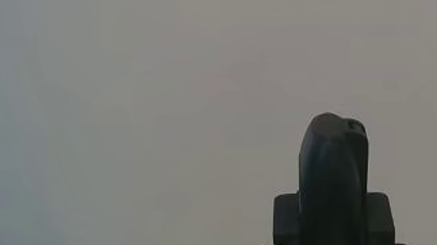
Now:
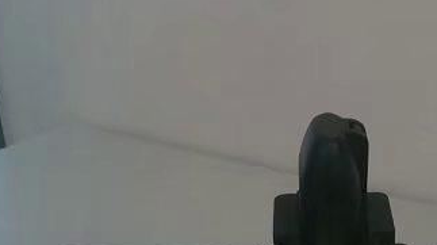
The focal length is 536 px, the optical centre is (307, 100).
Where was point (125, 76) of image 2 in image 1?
[123, 230]
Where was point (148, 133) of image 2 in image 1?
out of view
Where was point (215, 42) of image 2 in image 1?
[201, 175]
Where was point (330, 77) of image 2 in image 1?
hidden
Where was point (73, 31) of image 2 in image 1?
[67, 200]
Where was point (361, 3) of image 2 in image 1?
[324, 104]
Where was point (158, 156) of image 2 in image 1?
out of view
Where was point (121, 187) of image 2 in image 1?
out of view
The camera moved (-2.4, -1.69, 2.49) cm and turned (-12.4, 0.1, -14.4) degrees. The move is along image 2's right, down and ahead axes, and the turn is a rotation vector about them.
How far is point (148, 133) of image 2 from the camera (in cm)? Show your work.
In image 1: out of view, so can't triangulate
Estimated depth ≈ 76.5 cm
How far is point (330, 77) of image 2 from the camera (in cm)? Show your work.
In image 1: hidden, so can't triangulate
Estimated depth ≈ 59.8 cm
